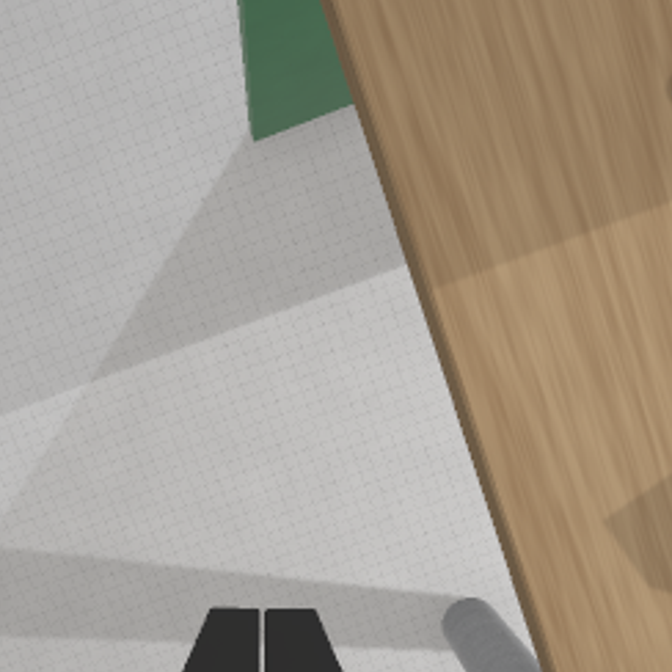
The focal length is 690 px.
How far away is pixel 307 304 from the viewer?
41.26 inches

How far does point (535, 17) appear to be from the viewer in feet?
1.283

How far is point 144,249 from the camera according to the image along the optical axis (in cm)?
102.6

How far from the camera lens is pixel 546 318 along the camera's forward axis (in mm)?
388

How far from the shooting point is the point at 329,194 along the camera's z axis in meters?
1.055
